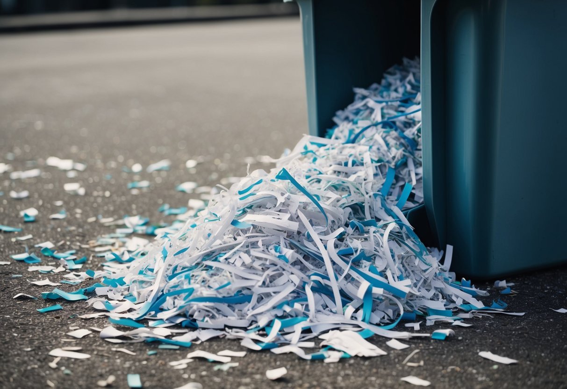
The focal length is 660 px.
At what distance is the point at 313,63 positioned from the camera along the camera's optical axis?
138 inches

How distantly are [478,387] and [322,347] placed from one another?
0.55 metres

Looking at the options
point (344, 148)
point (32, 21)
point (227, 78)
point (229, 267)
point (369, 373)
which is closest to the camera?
point (369, 373)

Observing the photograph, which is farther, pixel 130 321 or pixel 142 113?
pixel 142 113

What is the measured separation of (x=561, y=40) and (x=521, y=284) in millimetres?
1057

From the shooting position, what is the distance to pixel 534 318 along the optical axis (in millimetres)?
2559

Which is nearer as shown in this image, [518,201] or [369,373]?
[369,373]

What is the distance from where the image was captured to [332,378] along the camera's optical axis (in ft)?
6.97

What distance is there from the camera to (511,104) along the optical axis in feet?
8.95

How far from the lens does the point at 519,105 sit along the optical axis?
9.02ft

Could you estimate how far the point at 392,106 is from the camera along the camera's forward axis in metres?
3.38

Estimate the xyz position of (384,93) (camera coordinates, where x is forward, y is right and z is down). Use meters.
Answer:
(3.48, 0.53, -0.53)

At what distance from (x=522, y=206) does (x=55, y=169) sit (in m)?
3.74

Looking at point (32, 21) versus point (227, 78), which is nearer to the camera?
point (227, 78)

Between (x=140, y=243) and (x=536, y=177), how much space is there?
200cm

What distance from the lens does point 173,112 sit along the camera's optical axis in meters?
7.80

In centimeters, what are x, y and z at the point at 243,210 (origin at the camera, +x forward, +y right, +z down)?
(282, -17, 7)

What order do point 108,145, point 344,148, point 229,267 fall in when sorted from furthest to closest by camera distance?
point 108,145
point 344,148
point 229,267

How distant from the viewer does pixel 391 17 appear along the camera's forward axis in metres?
3.68

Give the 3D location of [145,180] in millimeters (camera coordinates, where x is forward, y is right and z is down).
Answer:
(4934, -1027, -103)

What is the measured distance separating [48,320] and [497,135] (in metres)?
1.95

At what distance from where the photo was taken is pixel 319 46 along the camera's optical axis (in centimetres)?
351

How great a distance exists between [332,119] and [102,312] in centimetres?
164
